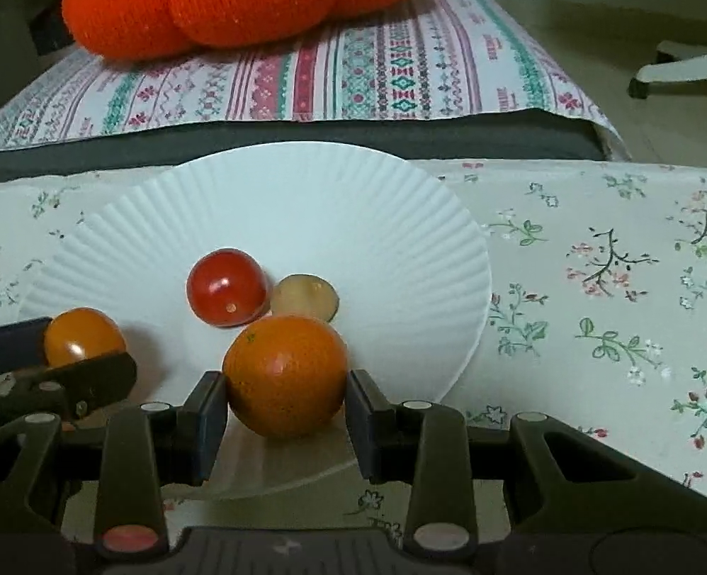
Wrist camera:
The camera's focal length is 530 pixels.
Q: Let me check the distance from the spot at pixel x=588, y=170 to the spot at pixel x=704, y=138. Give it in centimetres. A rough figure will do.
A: 95 cm.
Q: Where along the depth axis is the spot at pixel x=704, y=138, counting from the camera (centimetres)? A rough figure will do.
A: 97 cm.
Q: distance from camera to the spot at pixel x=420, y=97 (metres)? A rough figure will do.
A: 0.34 m.
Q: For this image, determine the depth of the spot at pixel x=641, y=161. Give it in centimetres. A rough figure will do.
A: 92 cm.
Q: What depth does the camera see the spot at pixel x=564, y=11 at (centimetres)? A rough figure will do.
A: 151 cm.
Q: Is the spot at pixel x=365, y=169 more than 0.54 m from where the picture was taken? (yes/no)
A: No.
